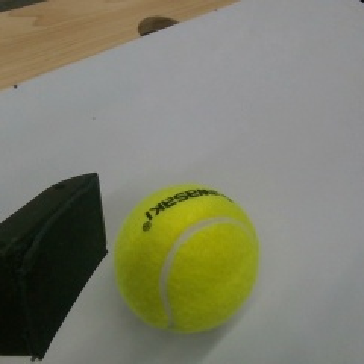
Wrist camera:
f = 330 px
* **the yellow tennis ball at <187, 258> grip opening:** 6 cm
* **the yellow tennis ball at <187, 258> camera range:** 13 cm
